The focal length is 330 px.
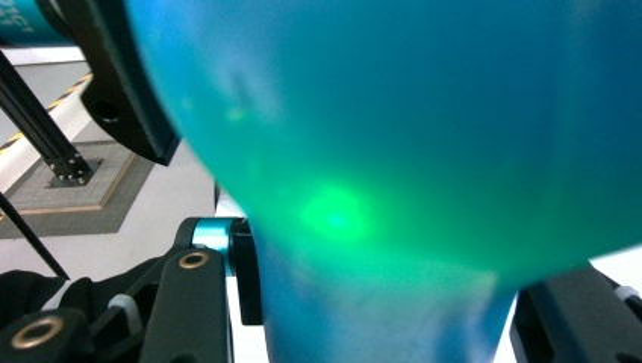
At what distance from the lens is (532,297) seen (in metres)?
0.066

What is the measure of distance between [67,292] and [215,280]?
0.395 m

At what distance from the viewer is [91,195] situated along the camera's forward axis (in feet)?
4.377

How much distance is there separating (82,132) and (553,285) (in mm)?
2133

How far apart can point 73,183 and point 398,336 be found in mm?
1714

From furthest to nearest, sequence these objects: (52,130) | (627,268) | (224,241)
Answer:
(52,130), (627,268), (224,241)

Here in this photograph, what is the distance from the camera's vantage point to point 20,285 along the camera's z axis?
1.169 ft

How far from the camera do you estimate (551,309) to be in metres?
0.061

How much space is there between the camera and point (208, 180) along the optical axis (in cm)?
138.1

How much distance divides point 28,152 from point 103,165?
35.1cm

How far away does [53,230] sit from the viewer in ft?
4.045

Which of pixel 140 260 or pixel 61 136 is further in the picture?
pixel 61 136

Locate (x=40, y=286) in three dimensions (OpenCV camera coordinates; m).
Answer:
(-0.316, 0.120, 0.368)

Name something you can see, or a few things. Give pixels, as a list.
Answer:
- bottle (394,136)

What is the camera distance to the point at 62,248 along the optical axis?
116.6 centimetres

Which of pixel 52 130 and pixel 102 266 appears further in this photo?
pixel 52 130

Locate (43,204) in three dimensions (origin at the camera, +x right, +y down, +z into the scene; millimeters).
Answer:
(-1117, 98, 1314)

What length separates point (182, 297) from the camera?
0.200 ft
